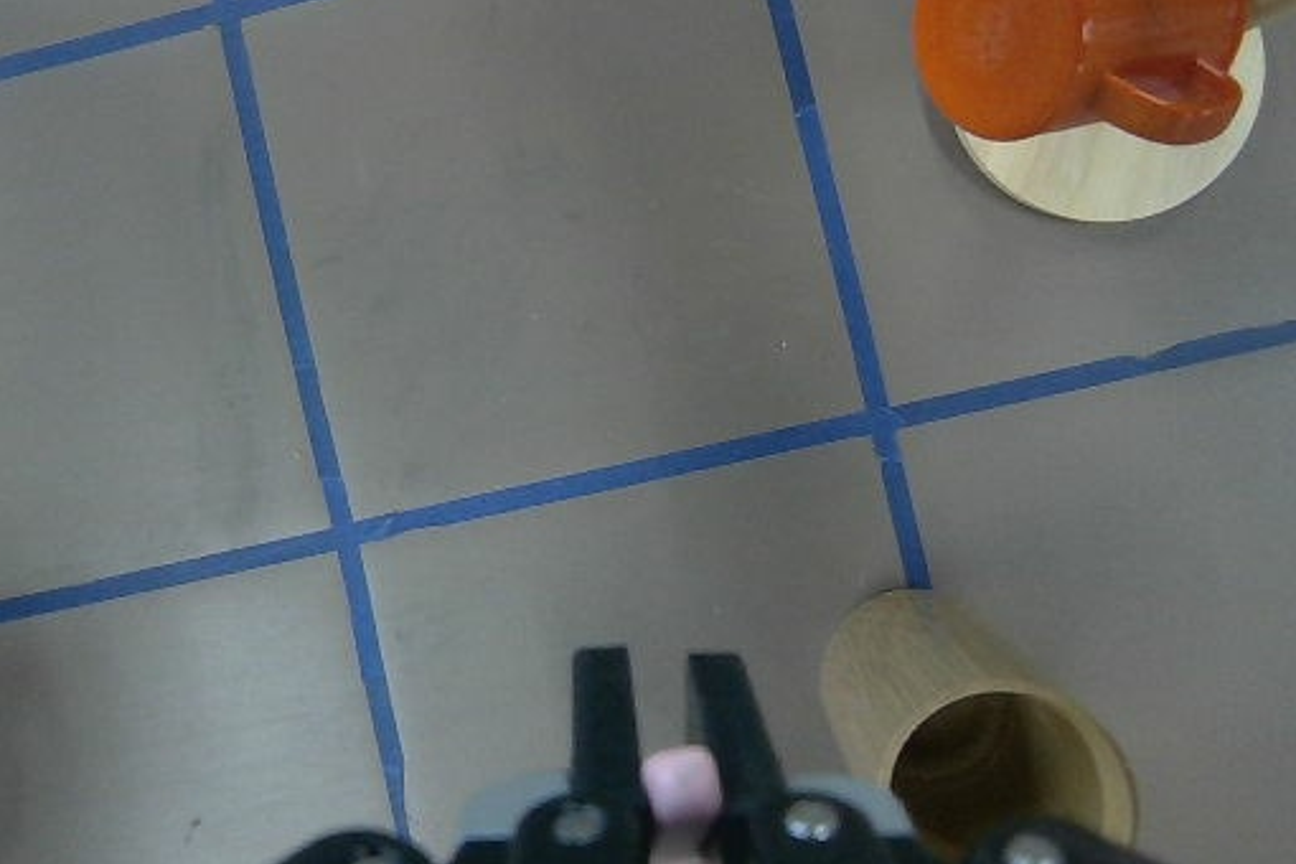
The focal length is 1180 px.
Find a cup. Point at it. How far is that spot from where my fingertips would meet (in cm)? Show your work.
Where the fingertips would meet: pixel (658, 725), depth ≈ 16.0 cm
Cup: pixel (1101, 8), depth ≈ 32.9 cm
Ahead = object depth - fingertip depth = 32.9 - 16.0 = 16.9 cm
Right of the fingertips ≈ 13.6 cm
Down from the fingertips ≈ -13.9 cm
Total distance = sqrt(ahead^2 + right^2 + down^2) = sqrt(16.9^2 + 13.6^2 + (-13.9)^2) = 25.8 cm
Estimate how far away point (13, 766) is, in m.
0.527
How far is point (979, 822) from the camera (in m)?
0.447
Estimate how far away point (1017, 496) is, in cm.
49.5
